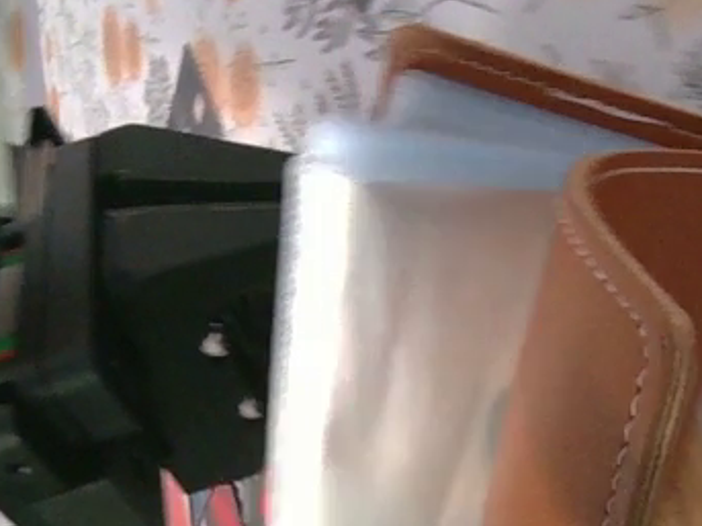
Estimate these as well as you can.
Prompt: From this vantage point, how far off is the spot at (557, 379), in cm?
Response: 10.0

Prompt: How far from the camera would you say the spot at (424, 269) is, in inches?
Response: 5.0

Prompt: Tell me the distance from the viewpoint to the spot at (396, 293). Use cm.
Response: 12.5

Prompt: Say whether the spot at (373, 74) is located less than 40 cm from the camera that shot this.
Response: Yes.

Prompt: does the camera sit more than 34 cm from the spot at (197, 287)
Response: No.

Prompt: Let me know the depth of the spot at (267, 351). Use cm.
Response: 18.5

